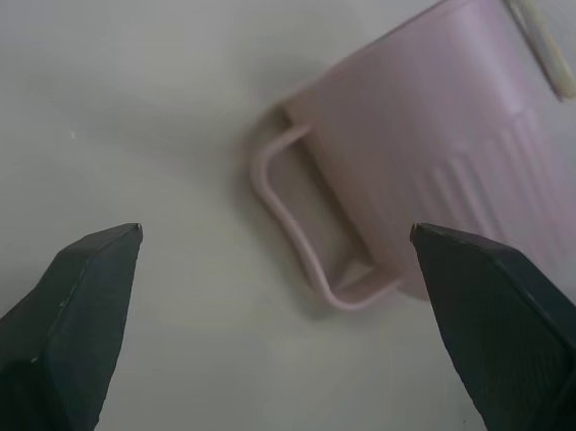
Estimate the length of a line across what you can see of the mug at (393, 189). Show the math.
Physical span ≈ 10.3 cm
Edges: (294, 246), (535, 110)
Span in the image = sqrt((535 - 294)^2 + (246 - 110)^2) = 277 px
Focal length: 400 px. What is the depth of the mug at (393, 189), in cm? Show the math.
Depth = focal length * physical span / span in the image = 400 * 10.3 / 277 = 14.9 cm
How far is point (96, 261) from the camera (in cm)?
7.2
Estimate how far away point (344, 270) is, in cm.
18.2
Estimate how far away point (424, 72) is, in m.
0.135
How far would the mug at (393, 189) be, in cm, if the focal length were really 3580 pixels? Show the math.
Depth = focal length * physical span / span in the image = 3580 * 10.3 / 277 = 133.1 cm
